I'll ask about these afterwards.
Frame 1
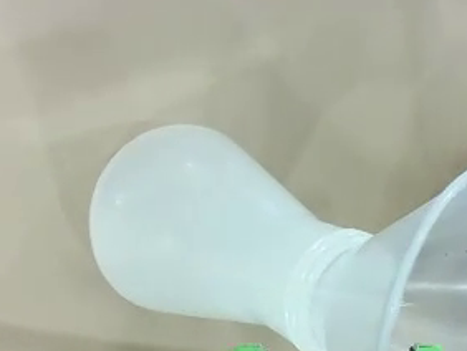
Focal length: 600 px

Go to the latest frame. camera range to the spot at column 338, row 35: 38 cm.
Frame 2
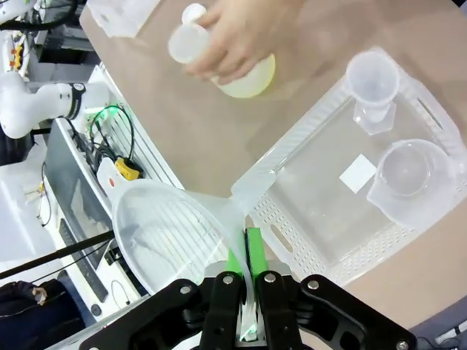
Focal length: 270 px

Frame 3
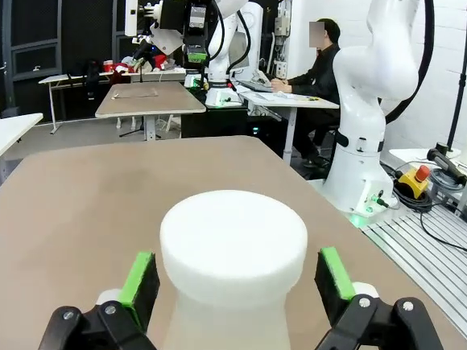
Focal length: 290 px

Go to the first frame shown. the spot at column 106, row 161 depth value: 32 cm.
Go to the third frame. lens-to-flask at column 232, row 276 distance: 8 cm.
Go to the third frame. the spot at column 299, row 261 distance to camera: 9 cm.
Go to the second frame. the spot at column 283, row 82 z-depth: 41 cm.
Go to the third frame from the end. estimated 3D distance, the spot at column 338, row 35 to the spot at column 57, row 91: 18 cm.
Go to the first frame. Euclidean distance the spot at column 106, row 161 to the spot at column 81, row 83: 4 cm.
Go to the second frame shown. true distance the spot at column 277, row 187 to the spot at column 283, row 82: 17 cm.
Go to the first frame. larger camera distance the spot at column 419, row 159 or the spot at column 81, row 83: The spot at column 419, row 159.
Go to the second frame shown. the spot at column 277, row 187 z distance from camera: 44 cm.
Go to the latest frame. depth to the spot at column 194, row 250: 9 cm.
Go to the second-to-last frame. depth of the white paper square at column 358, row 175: 37 cm.
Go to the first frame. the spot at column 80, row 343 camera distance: 33 cm.
